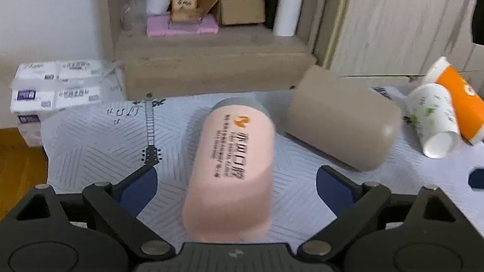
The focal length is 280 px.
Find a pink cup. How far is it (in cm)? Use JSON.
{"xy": [231, 168], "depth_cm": 17.3}
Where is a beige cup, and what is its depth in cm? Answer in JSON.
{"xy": [341, 116], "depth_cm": 23.3}
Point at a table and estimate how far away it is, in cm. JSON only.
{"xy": [91, 135], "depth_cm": 25.4}
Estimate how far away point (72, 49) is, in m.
0.830
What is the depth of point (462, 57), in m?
0.758
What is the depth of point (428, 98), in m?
0.287
